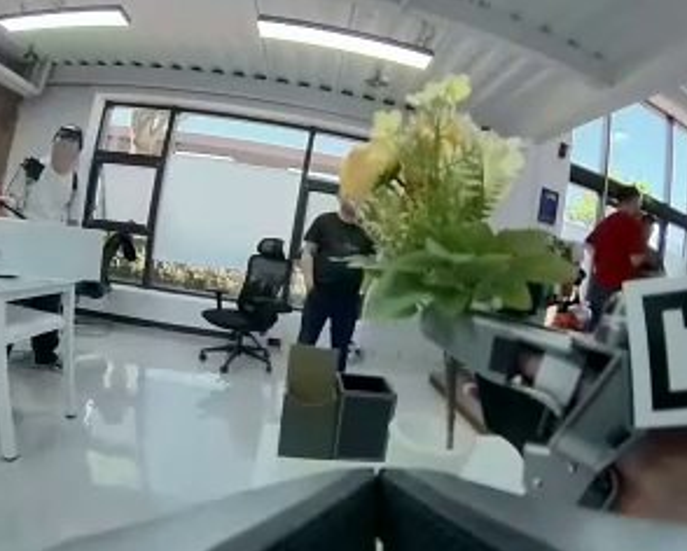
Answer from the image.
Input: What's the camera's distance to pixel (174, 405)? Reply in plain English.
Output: In camera coordinates, pixel (174, 405) has a depth of 6.8 feet.
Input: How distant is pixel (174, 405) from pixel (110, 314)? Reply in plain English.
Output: The vector from pixel (110, 314) to pixel (174, 405) has a length of 7.5 feet.
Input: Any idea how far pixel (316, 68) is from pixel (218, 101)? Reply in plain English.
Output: Pixel (316, 68) and pixel (218, 101) sit about 3.9 feet from each other.
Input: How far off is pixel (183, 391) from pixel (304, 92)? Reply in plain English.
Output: In the real scene, pixel (304, 92) and pixel (183, 391) are separated by 10.3 feet, point to point.
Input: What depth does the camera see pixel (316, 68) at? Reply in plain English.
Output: In this image, the depth of pixel (316, 68) is roughly 10.4 feet.
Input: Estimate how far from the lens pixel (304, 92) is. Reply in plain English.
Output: The z-distance from the camera to pixel (304, 92) is 11.8 feet.
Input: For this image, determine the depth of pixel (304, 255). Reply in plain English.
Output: The estimated depth of pixel (304, 255) from the camera is 7.9 feet.
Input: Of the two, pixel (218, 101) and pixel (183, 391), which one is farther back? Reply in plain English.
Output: Of pixel (218, 101) and pixel (183, 391), the more distant from the viewpoint is pixel (218, 101).
